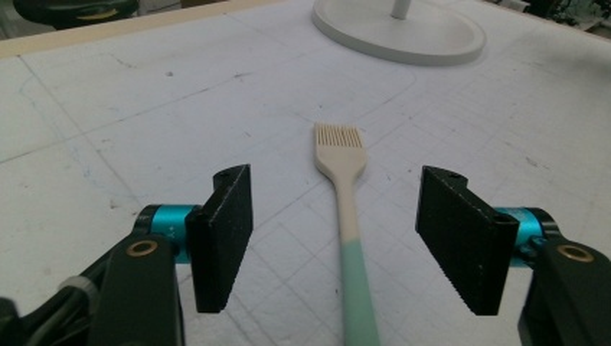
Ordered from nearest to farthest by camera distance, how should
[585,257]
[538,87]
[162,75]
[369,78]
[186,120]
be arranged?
[585,257] → [186,120] → [162,75] → [369,78] → [538,87]

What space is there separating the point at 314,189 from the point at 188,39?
0.736ft

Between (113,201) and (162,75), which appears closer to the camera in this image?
(113,201)

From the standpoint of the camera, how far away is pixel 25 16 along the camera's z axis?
0.84 m

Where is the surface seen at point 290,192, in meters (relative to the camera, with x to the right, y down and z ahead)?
(-0.009, 0.011, 0.180)

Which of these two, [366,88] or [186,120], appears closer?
[186,120]

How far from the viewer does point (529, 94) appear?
299 mm

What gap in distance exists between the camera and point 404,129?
0.24m

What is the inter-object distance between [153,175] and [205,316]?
9.0cm

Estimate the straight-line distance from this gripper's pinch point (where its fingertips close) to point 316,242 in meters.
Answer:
0.05

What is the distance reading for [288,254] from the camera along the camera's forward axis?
0.15m

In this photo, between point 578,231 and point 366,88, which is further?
point 366,88

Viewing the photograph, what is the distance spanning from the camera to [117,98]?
0.23 meters

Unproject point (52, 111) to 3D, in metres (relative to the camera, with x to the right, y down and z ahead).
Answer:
(-0.170, -0.041, 0.209)

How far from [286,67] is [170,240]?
0.803 feet

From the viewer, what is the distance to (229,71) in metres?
0.27

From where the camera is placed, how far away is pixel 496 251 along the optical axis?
0.07 metres

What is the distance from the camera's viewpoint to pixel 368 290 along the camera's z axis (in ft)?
0.46

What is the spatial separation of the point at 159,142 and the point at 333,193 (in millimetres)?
115

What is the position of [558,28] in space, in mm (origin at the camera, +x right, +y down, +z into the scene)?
(381, -219, 469)

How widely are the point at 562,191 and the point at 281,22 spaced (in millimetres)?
317

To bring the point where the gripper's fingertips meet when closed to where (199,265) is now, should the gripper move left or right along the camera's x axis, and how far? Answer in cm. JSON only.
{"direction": "left", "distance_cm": 3.4}

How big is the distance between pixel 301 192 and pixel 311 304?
2.55 inches

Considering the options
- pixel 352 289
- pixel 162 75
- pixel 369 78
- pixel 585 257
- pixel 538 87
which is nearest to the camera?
pixel 585 257

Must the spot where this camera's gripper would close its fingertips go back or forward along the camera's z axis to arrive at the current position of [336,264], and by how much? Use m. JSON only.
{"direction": "forward", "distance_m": 0.037}

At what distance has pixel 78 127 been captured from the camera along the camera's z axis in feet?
0.66

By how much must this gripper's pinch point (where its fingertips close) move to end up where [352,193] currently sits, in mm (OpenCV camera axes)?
(17, 4, 66)
